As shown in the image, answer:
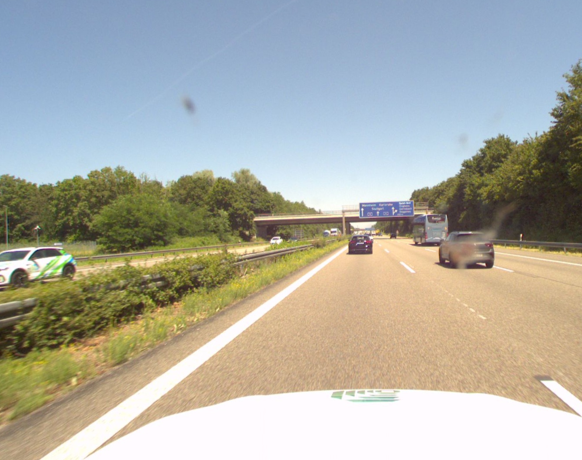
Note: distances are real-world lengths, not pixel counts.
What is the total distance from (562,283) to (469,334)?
7.29 metres

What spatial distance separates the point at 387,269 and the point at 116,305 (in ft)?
38.8

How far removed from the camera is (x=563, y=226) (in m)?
33.9

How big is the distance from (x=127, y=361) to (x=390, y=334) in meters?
3.53

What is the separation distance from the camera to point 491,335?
5799 millimetres

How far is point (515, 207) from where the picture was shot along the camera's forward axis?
45.1 m

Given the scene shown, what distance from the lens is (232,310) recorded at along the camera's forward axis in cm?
897

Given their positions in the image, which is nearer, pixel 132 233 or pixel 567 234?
pixel 567 234

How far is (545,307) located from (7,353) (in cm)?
890

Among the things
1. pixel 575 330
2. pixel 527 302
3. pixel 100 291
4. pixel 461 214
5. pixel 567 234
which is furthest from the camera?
pixel 461 214

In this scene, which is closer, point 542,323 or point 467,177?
point 542,323

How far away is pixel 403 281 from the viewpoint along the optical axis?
12832 mm

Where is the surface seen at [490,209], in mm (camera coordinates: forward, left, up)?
(54921, -27663, 2836)

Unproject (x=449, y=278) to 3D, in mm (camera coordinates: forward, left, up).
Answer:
(13411, -5296, -1592)

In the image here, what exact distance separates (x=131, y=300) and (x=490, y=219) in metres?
54.5

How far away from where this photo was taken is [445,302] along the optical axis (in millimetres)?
8738

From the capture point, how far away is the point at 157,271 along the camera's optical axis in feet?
31.5

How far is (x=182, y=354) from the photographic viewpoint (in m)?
5.81

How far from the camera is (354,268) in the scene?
18.0m

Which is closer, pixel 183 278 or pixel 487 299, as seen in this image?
pixel 487 299

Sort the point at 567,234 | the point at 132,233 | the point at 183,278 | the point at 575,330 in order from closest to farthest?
the point at 575,330 → the point at 183,278 → the point at 567,234 → the point at 132,233

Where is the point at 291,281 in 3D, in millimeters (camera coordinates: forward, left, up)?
(13910, -111, -1663)

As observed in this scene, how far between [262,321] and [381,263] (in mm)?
14392
